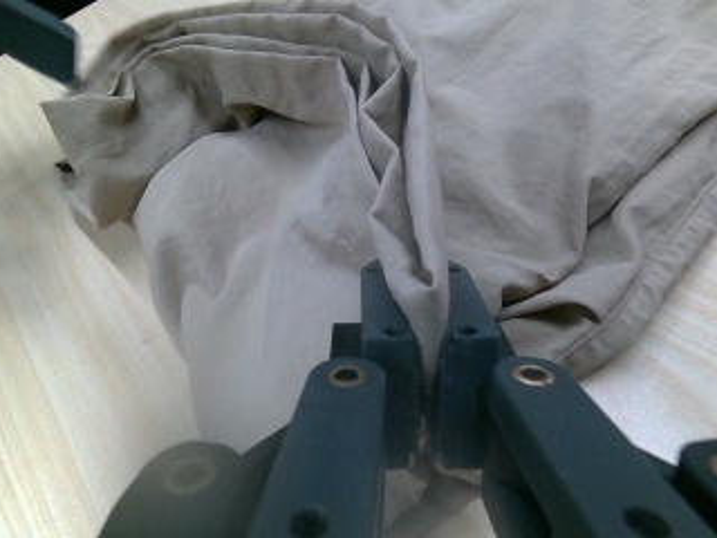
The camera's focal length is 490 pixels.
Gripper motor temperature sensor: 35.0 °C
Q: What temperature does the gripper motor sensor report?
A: 35.0 °C
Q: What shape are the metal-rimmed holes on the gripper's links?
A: Round
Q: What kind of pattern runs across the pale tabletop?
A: Light wood grain
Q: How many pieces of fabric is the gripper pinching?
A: The gripper is pinching one piece of fabric.
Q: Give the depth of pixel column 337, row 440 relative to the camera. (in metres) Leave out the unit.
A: 0.058
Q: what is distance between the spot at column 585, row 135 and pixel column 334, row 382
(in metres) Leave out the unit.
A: 0.146
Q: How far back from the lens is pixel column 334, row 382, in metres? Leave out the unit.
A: 0.070
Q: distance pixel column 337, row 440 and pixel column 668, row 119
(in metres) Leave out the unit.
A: 0.170
